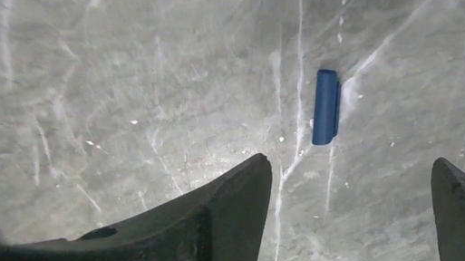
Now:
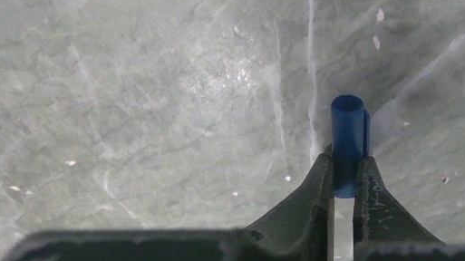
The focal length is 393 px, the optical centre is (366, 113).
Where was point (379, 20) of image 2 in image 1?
[340, 24]
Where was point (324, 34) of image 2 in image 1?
[308, 32]
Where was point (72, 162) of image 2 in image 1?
[135, 121]
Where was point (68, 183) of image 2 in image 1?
[127, 139]
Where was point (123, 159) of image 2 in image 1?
[170, 120]
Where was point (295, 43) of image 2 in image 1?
[291, 37]
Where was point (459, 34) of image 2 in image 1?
[389, 34]
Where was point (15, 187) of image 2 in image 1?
[90, 141]
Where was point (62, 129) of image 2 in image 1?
[135, 94]
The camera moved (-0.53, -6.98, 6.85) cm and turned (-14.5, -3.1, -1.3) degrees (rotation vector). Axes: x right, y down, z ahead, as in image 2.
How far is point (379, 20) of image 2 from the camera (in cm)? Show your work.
Match in image 1: (340, 24)
Lens distortion: small
Without the rotation = (340, 24) rotated by (14.5, 3.1, 1.3) degrees = (363, -90)
Disparity in y = -90 - 20 = -110 px
Pixels from centre = -90 - 113 = -203 px
Depth = (focal length * move down - pixels from centre * move ahead) / disparity = (393 * (-6.98) - (-203) * 6.85) / (-110) = (-2743.14 - (-1390.55)) / (-110) = -1352.59 / (-110) = 12.3 cm
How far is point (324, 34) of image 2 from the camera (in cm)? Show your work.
Match in image 1: (308, 32)
Lens distortion: small
Without the rotation = (308, 32) rotated by (14.5, 3.1, 1.3) degrees = (329, -80)
Disparity in y = -80 - 34 = -114 px
Pixels from centre = -80 - 113 = -193 px
Depth = (focal length * move down - pixels from centre * move ahead) / disparity = (393 * (-6.98) - (-193) * 6.85) / (-114) = (-2743.14 - (-1322.05)) / (-114) = -1421.09 / (-114) = 12.5 cm
